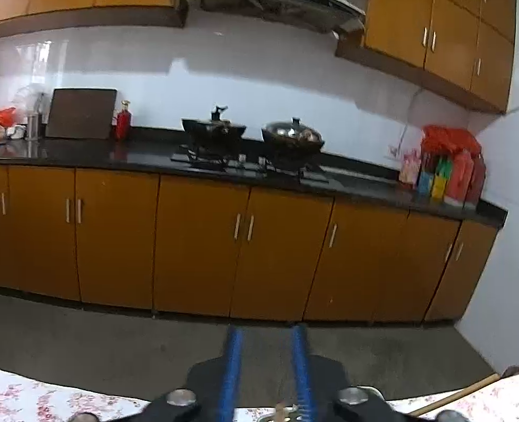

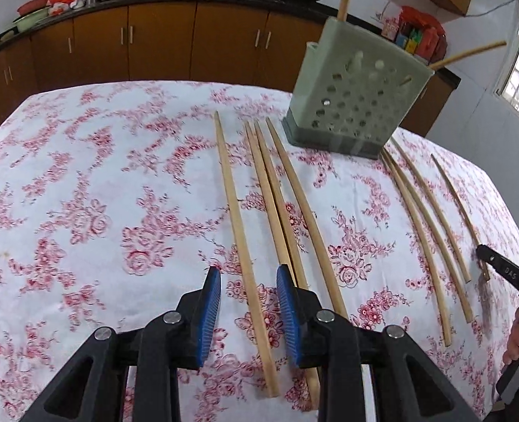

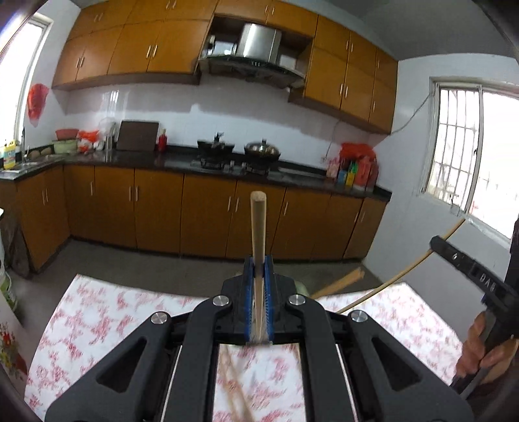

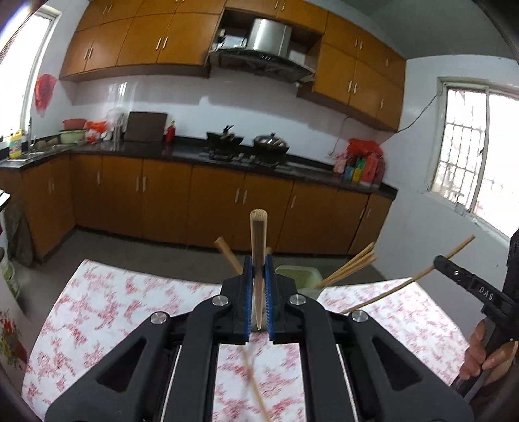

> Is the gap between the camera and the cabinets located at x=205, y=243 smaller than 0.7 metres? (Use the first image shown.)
no
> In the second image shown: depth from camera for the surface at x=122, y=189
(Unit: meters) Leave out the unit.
0.16
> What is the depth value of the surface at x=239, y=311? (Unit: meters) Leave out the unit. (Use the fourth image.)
0.07
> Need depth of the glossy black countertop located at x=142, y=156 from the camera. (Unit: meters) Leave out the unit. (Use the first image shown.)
1.38
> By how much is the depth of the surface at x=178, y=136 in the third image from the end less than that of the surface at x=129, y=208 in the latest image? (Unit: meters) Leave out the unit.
1.11
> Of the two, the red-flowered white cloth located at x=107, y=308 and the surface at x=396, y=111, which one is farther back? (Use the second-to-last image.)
surface at x=396, y=111
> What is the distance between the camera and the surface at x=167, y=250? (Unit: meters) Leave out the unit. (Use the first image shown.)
1.37
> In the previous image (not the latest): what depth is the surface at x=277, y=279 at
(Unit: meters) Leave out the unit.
0.09
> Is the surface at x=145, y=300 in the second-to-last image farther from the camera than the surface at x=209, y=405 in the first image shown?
yes
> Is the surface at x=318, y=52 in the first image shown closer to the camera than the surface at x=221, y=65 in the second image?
no
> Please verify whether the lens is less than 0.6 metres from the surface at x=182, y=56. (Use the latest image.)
no
